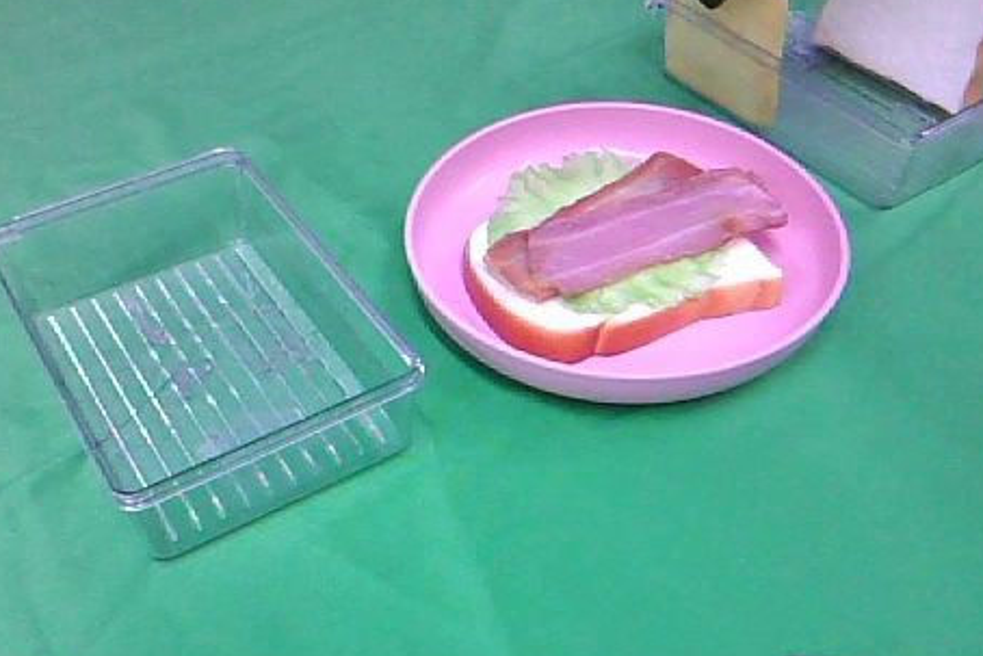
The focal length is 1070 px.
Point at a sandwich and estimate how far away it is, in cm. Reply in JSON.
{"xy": [605, 252], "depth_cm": 50.4}
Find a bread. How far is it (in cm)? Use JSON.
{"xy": [927, 40], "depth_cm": 61.0}
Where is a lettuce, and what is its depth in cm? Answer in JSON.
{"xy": [542, 187], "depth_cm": 54.4}
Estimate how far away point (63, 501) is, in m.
0.455
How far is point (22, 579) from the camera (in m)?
0.430
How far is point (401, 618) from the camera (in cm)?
41.4
